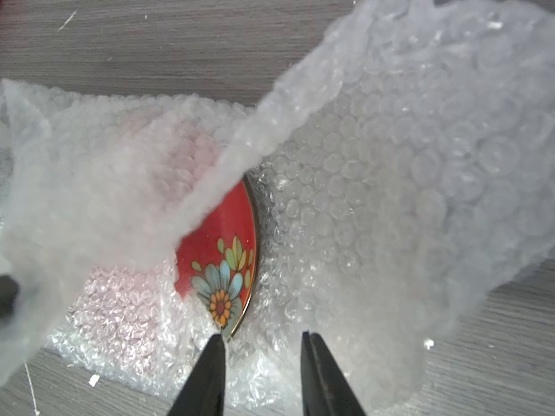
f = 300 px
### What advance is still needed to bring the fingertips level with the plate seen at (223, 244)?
Looks like 5.8 cm.

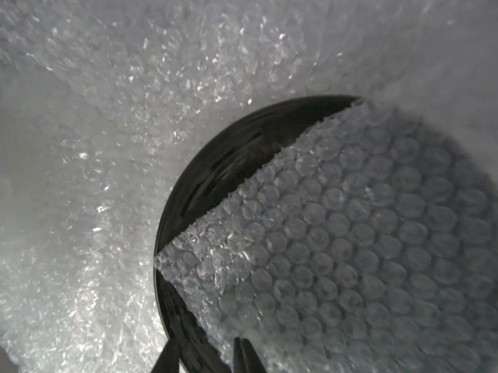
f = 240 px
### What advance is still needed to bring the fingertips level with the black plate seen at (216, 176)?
Looks like 5.2 cm.

